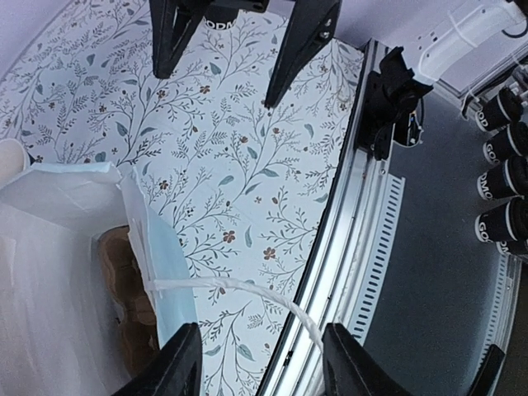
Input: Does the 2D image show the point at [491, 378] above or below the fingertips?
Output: below
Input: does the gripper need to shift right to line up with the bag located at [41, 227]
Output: no
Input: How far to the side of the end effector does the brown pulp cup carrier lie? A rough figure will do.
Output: left 6 inches
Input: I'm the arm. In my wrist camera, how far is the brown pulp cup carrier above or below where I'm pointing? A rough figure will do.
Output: down 8 inches
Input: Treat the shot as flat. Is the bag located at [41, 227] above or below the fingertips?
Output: above
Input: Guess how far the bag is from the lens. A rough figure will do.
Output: about 8 inches
